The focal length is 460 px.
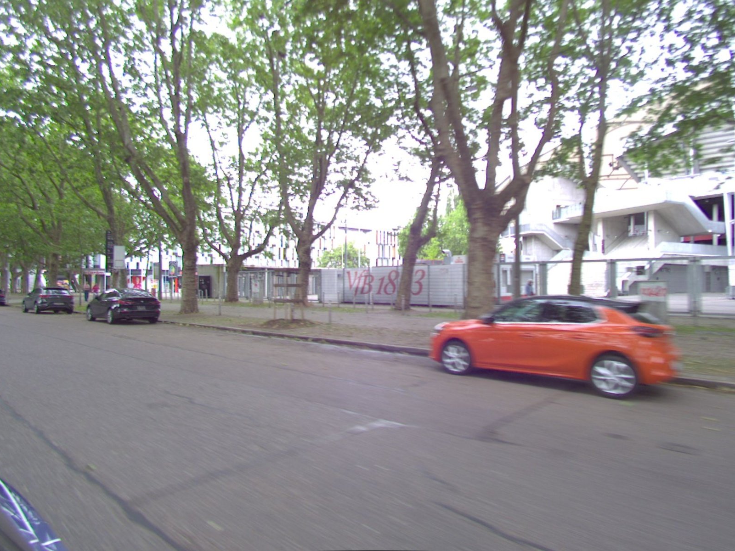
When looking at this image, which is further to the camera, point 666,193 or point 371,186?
point 666,193

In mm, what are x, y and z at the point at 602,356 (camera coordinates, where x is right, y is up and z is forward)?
(3395, -1136, 6551)

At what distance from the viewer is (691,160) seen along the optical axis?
21394mm

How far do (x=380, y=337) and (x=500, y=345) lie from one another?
6.10 m

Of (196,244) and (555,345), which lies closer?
(555,345)

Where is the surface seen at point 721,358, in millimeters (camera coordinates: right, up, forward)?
(6993, -1596, 8911)

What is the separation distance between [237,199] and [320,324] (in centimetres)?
2576

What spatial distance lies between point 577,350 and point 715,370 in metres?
3.21

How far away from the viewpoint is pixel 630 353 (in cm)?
643

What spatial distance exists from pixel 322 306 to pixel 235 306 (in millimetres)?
5927

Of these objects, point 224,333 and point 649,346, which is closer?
point 649,346

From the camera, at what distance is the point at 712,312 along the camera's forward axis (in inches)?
742

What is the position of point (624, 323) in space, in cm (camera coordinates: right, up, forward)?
(362, -65, 640)

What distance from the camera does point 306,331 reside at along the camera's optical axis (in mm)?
14897

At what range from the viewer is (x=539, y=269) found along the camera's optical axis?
23780 mm

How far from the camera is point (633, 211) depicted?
183 ft

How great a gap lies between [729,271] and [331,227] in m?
34.3

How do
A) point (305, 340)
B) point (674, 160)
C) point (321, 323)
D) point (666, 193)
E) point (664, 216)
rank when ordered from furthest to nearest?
point (664, 216)
point (666, 193)
point (674, 160)
point (321, 323)
point (305, 340)

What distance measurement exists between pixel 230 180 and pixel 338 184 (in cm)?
820

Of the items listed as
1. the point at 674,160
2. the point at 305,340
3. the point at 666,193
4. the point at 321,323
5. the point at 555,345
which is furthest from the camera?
the point at 666,193

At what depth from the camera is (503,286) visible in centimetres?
3002

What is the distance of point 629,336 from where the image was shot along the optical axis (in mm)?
6238

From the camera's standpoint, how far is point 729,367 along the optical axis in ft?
26.1
